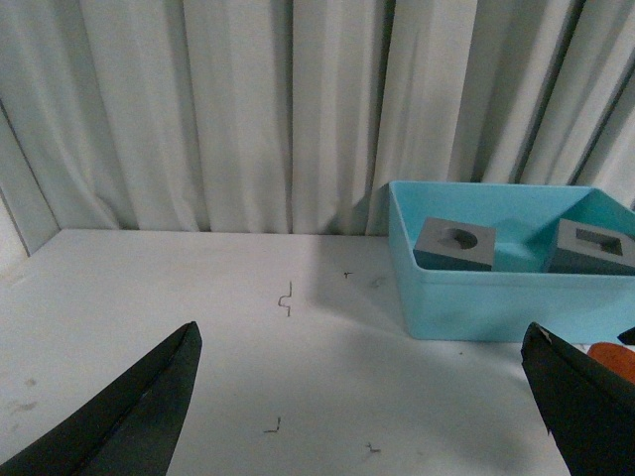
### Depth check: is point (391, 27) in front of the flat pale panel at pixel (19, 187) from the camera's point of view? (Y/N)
Y

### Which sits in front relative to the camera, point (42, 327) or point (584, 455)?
Point (584, 455)

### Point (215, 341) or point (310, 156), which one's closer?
Point (215, 341)

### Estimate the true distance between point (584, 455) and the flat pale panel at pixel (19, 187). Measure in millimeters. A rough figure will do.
About 707 mm

